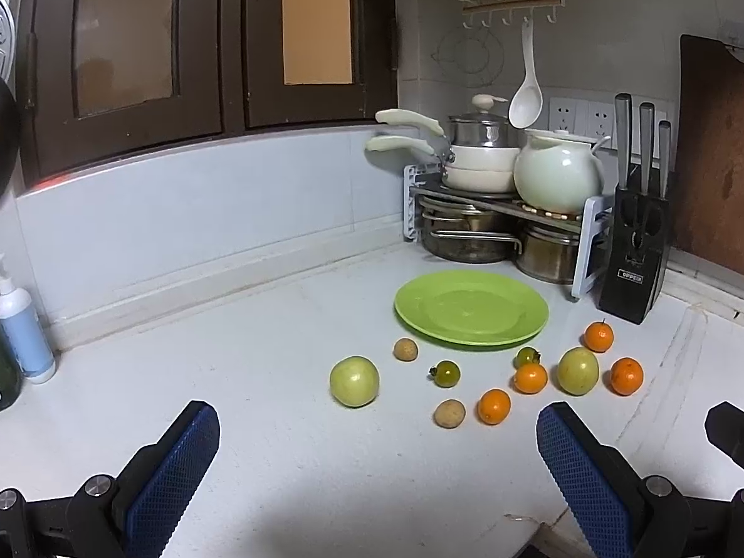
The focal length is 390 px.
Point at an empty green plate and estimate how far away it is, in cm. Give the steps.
Location: (471, 308)
Edges: (393, 304), (549, 314)
Size in the image = √((549 − 393)² + (314 − 304)²) = 156 px
Real size ≈ 22.3 cm
Distance from the camera = focal length × real size ÷ size in the image = 390 × 22.3 ÷ 156 = 55.8 cm
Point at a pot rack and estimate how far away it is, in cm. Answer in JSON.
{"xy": [592, 237], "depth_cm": 52.1}
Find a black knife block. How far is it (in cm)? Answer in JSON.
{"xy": [637, 252], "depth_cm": 47.7}
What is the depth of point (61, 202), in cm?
41.0
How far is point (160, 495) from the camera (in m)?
0.069
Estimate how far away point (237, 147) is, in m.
0.564
